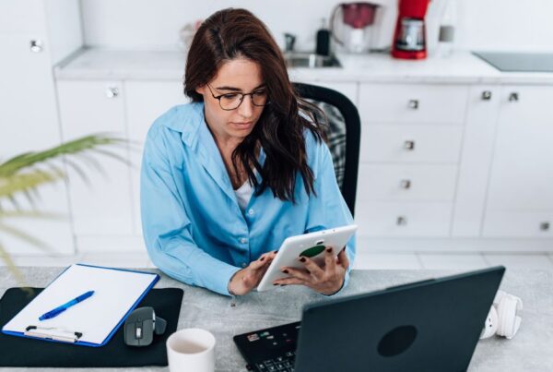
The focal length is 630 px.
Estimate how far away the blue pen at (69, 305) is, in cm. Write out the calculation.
Opposite edges: (39, 320), (94, 291)
Physical size across the line of sight ~ 12.4 cm
Apparent size = sqrt((94 - 39)**2 + (320 - 291)**2) = 62 px
Distance = focal length * physical size / apparent size = 630 * 12.4 / 62 = 126.0 cm
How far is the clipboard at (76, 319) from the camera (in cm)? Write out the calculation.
Opposite edges: (2, 331), (159, 277)
Physical size across the line of sight ~ 33.8 cm
Apparent size = sqrt((159 - 2)**2 + (331 - 277)**2) = 166 px
Distance = focal length * physical size / apparent size = 630 * 33.8 / 166 = 128.3 cm
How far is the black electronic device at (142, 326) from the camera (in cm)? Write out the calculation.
Opposite edges: (123, 326), (166, 326)
Physical size across the line of sight ~ 8.1 cm
Apparent size = 166 - 123 = 43 px
Distance = focal length * physical size / apparent size = 630 * 8.1 / 43 = 118.7 cm
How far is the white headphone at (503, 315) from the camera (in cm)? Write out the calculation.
Opposite edges: (501, 290), (482, 339)
Physical size across the line of sight ~ 10.1 cm
Apparent size = sqrt((501 - 482)**2 + (339 - 290)**2) = 53 px
Distance = focal length * physical size / apparent size = 630 * 10.1 / 53 = 120.1 cm
